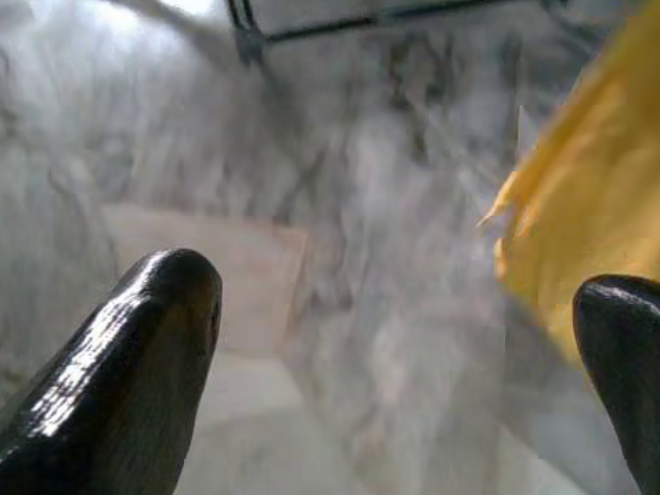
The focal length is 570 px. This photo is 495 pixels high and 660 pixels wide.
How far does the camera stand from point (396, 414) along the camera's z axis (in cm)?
70.4

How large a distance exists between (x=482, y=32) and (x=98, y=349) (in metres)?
1.042

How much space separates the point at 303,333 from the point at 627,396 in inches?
27.09

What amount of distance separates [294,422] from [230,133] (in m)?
0.472

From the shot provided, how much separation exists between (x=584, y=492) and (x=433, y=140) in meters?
0.544

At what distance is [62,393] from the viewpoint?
0.201 ft

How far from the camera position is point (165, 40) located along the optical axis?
1022 millimetres

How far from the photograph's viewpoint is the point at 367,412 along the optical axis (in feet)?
2.320

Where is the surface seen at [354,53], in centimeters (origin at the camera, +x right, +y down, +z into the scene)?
(4.4, -33.9, 97.6)

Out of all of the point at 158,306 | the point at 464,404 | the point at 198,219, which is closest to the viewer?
the point at 158,306

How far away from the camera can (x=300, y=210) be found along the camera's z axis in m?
0.844

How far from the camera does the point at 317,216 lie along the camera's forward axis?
0.838 metres

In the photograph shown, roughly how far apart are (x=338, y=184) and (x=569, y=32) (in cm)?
51.7

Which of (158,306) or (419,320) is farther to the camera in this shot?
(419,320)

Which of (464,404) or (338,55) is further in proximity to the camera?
(338,55)

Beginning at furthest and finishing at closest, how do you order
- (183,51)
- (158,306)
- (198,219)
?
(183,51) > (198,219) > (158,306)

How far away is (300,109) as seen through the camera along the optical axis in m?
0.928

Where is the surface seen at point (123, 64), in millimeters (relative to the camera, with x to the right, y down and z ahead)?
(-361, -322, 1005)

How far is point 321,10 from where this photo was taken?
1029 millimetres

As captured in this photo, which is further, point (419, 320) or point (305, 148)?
point (305, 148)

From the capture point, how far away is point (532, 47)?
0.960 meters

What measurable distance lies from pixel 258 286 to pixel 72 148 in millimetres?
406

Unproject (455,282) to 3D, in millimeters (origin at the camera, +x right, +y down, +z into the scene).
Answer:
(178, 50, 776)
